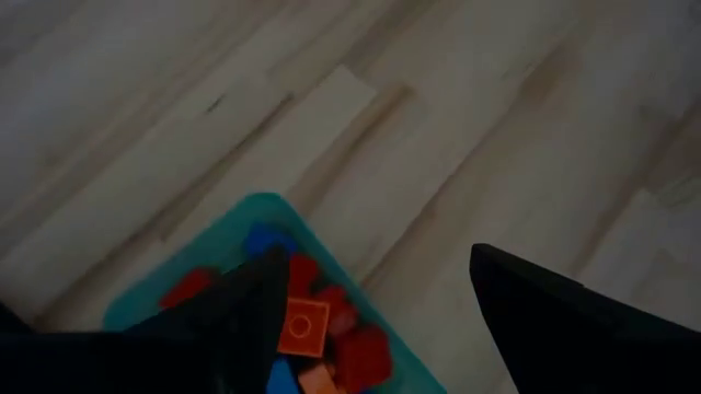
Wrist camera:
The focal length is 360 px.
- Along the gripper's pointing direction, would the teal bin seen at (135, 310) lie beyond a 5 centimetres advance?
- Yes.
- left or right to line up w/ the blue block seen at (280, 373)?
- Left.
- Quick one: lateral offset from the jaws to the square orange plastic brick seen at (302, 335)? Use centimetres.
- Left by 4.1 centimetres.
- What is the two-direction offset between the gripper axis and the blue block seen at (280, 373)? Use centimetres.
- Left by 5.7 centimetres, down by 13.0 centimetres.
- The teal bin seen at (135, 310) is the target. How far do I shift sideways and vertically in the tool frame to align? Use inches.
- Left by 5.6 inches, down by 3.1 inches.
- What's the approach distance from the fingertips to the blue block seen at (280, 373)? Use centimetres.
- Approximately 8.1 centimetres.
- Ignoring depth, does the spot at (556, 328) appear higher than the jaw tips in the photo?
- No.
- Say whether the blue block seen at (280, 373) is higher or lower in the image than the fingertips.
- Lower.
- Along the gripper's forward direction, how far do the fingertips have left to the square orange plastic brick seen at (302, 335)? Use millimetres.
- Approximately 78 millimetres.
